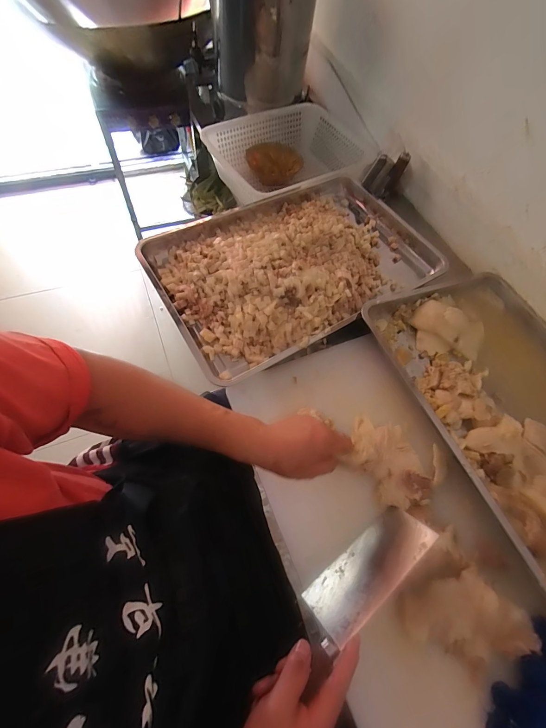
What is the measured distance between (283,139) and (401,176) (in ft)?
1.450

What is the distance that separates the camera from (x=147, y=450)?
515 millimetres

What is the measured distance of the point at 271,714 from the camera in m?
0.302

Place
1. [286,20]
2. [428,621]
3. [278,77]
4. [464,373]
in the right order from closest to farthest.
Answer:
[428,621], [464,373], [286,20], [278,77]

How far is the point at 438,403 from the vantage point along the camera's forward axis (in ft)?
1.823

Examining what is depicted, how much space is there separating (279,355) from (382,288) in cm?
32.4

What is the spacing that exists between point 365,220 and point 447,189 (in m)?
0.213

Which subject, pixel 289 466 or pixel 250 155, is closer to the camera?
pixel 289 466

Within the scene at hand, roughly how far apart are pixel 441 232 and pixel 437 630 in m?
0.840

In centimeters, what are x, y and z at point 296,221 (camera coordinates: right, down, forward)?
(5.3, -32.2, 71.7)

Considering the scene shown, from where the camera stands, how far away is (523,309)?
72.4 centimetres

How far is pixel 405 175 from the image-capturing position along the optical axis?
860 millimetres

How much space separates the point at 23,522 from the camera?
0.208 m

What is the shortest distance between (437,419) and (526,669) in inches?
12.61

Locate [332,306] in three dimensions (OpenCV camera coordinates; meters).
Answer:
(0.116, -0.113, 0.619)

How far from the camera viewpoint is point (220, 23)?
87.1 centimetres

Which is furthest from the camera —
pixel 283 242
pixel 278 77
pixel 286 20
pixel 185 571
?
pixel 278 77

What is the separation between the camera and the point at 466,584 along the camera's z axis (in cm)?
42.0

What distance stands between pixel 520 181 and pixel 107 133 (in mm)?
1402

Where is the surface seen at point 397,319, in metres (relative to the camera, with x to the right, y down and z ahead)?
(0.256, -0.091, 0.650)

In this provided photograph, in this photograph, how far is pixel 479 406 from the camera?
0.550 metres

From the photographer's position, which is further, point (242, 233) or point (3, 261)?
point (3, 261)

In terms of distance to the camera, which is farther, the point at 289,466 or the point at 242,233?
the point at 242,233
